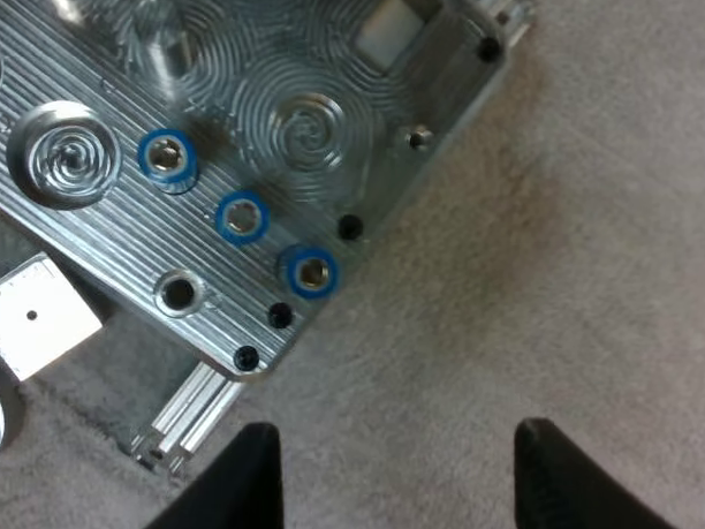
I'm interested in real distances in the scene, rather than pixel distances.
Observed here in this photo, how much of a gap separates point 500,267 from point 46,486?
9.54 inches

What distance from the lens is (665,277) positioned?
38.2cm

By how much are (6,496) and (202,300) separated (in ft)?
0.463

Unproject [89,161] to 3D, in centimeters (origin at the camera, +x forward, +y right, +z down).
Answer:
(27.1, -10.0, -3.9)

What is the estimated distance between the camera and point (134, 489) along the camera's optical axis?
0.333 m

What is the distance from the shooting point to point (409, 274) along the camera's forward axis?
13.95 inches

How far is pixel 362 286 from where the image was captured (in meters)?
0.350

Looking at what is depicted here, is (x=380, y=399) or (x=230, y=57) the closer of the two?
(x=230, y=57)

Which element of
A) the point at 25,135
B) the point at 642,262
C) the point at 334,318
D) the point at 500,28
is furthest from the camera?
the point at 642,262

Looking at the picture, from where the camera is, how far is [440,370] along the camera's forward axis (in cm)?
36.0

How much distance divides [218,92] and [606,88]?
210mm

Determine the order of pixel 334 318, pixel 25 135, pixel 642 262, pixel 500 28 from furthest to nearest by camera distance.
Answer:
pixel 642 262 > pixel 334 318 > pixel 500 28 > pixel 25 135

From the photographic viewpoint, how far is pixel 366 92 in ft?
0.942

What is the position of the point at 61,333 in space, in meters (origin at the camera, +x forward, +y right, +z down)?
(0.296, -0.121, 0.029)

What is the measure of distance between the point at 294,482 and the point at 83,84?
0.677ft

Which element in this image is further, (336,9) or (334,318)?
(334,318)

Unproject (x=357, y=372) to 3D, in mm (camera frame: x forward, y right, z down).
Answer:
(352, 3, 55)

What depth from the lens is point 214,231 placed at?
0.913 feet

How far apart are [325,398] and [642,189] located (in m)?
0.202

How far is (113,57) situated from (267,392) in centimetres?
16.7

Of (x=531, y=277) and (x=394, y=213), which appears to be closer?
(x=394, y=213)

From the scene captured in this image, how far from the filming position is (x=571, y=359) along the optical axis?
0.374 m

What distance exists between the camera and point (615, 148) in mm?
373
